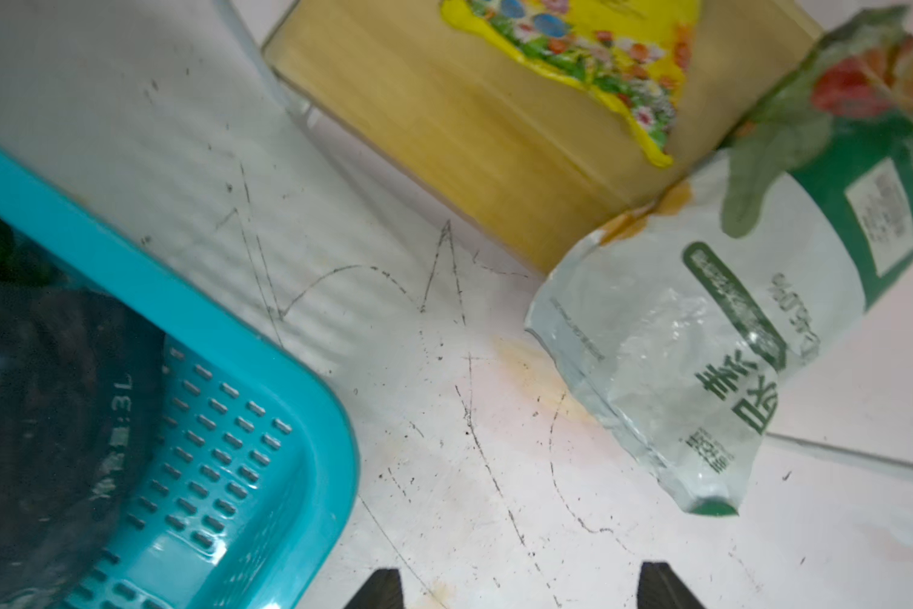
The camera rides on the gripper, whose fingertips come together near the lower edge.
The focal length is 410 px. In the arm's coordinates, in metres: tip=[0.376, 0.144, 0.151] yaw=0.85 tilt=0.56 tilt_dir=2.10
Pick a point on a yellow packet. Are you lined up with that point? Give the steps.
Yellow packet: pixel (614, 49)
Spot straight below the gripper: (473, 469)
Error right in the picture: about 0.052 m
Error up in the picture: about 0.176 m
Picture right, in the arm's axes = (cos(yaw), sin(yaw)) = (cos(0.85), sin(0.85)) = (0.660, 0.751)
Picture up, in the arm's axes = (-sin(yaw), cos(yaw)) = (-0.751, 0.660)
Move = error right * picture right + error up * picture up = 0.052 * (0.660, 0.751) + 0.176 * (-0.751, 0.660) = (-0.098, 0.155) m
Target = tip + move = (0.376, 0.144) + (-0.098, 0.155) = (0.278, 0.299) m
Length of the move = sqrt((-0.098)^2 + 0.155^2) = 0.183 m
Lined up (within 0.02 m)? 0.183 >= 0.02, so no
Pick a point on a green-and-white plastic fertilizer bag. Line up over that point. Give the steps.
Green-and-white plastic fertilizer bag: pixel (706, 294)
Spot straight below the gripper: (473, 469)
Error right in the picture: about 0.090 m
Error up in the picture: about 0.079 m
Picture right, in the arm's axes = (cos(yaw), sin(yaw)) = (cos(0.85), sin(0.85)) = (0.660, 0.751)
Picture up, in the arm's axes = (-sin(yaw), cos(yaw)) = (-0.751, 0.660)
Move = error right * picture right + error up * picture up = 0.090 * (0.660, 0.751) + 0.079 * (-0.751, 0.660) = (0.000, 0.120) m
Target = tip + move = (0.376, 0.144) + (0.000, 0.120) = (0.376, 0.264) m
Length of the move = sqrt(0.000^2 + 0.120^2) = 0.120 m
Lined up before moving (within 0.02 m)? 0.120 >= 0.02, so no
